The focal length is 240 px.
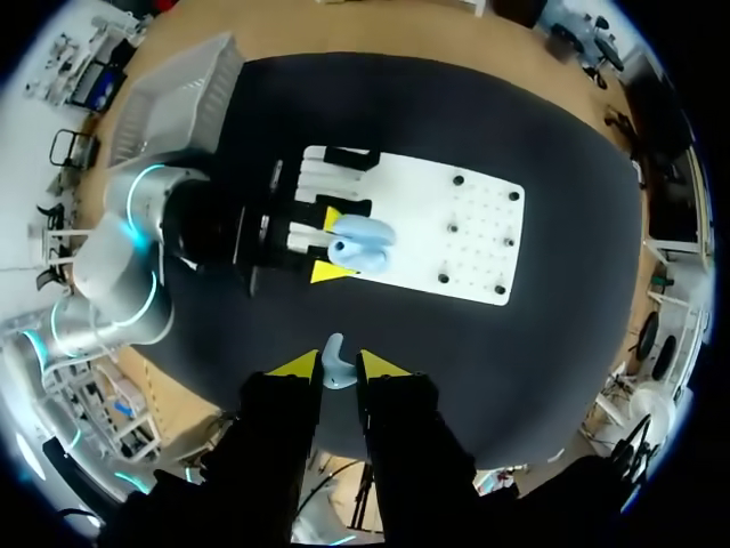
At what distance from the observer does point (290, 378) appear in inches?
2.96

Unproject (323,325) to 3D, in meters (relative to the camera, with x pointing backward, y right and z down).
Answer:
(-0.314, -0.034, 0.079)

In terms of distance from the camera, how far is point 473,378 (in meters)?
0.286

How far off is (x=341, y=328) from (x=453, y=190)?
8.88 inches

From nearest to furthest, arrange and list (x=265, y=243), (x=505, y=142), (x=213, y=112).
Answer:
1. (x=265, y=243)
2. (x=505, y=142)
3. (x=213, y=112)

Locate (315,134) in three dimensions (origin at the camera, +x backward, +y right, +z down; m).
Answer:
(-0.291, -0.046, -0.180)

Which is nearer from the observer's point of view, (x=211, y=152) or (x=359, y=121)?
(x=359, y=121)

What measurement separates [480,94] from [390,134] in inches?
6.37

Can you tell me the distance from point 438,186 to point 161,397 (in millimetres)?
1281

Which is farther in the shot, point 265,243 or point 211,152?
point 211,152

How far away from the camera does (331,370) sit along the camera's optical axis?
0.313 feet

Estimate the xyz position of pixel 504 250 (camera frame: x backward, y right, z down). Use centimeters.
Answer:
(-26.0, 19.6, -2.0)

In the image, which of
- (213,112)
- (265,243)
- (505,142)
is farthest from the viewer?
(213,112)

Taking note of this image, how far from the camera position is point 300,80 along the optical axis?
0.286m

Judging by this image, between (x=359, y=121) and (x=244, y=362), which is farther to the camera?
(x=244, y=362)

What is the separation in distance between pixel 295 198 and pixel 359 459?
0.446 metres

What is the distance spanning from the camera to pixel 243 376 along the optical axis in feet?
1.142

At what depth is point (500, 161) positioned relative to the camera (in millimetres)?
253

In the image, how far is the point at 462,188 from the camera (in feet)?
0.862

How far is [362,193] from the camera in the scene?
11.14 inches

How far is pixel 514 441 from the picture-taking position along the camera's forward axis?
0.923 ft

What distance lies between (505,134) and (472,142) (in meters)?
0.060

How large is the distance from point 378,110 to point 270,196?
0.638 ft
